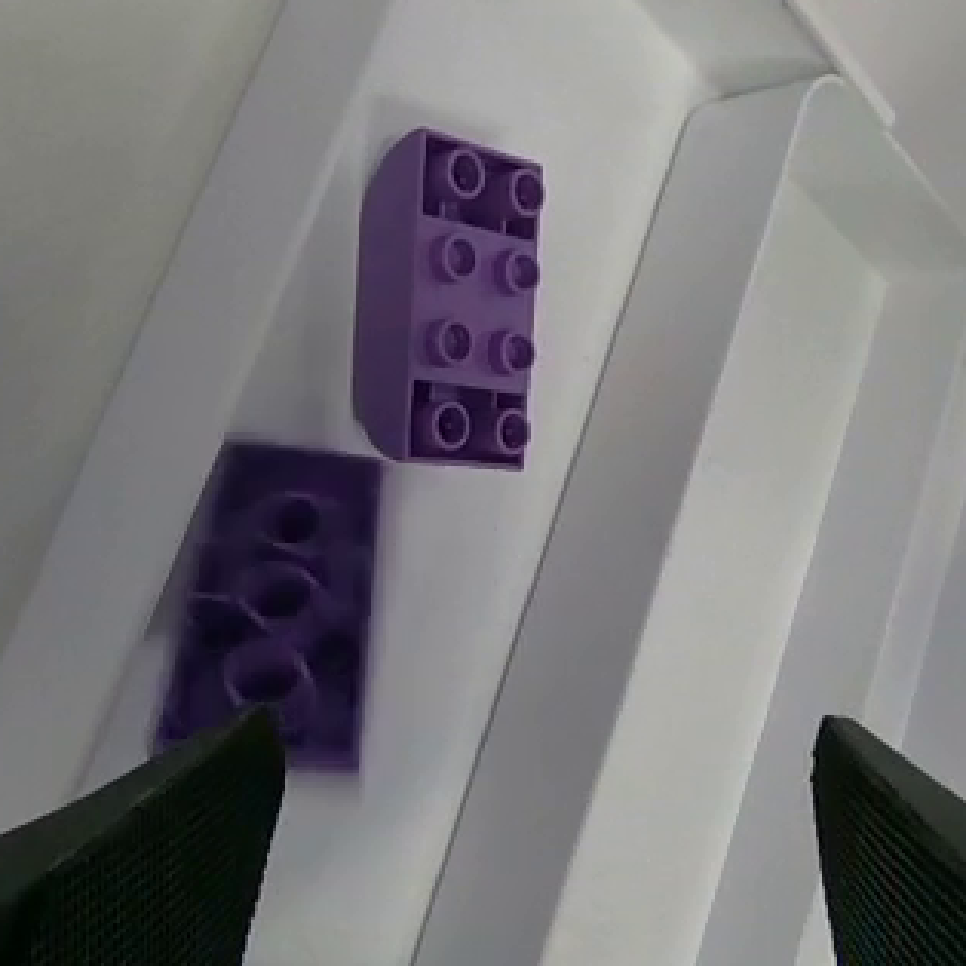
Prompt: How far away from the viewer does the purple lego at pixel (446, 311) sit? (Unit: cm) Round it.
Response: 23 cm

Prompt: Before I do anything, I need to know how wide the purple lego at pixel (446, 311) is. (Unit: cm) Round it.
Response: 4 cm

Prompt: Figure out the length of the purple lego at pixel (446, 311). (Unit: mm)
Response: 61 mm

